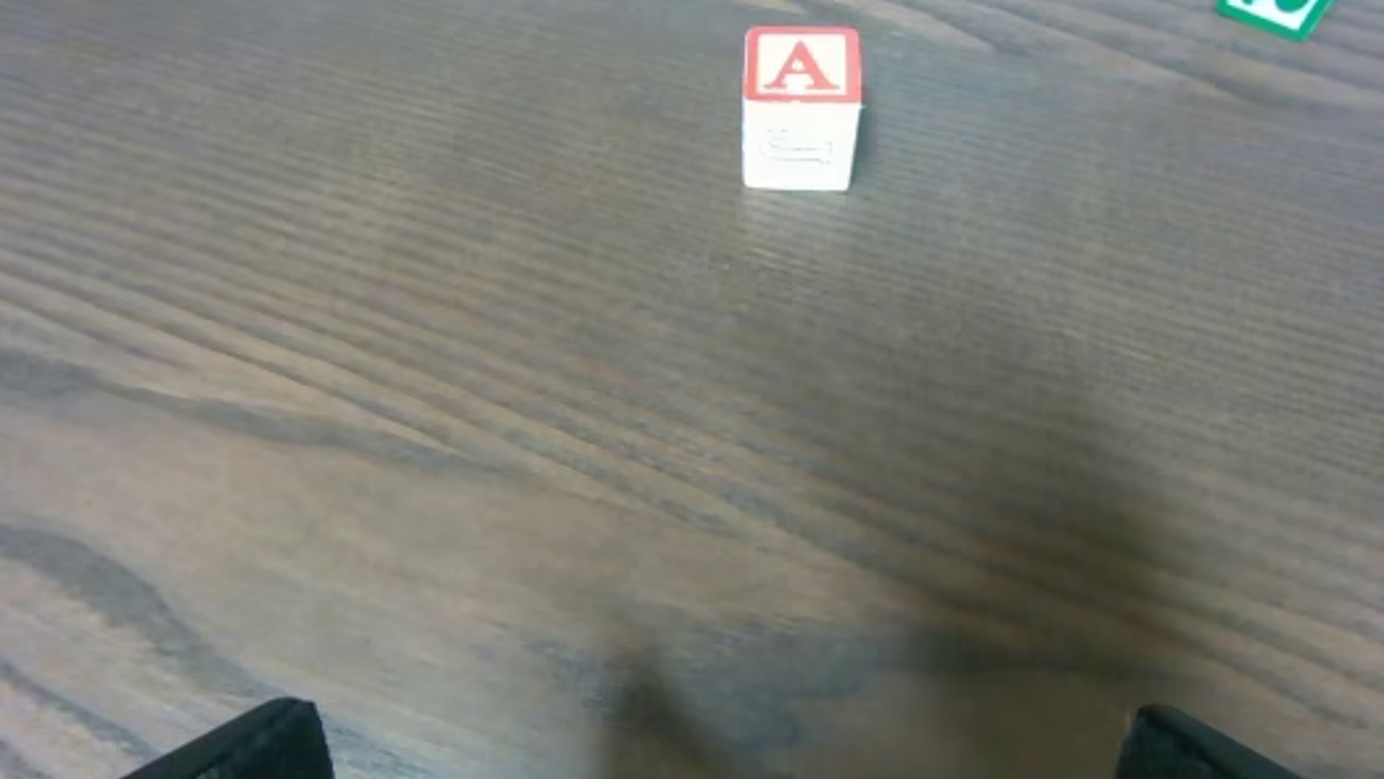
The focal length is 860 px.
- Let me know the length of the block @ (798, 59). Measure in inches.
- Approximately 1.6 in
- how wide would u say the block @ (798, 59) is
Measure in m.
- Approximately 0.029 m
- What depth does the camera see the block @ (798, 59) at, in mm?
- Approximately 222 mm
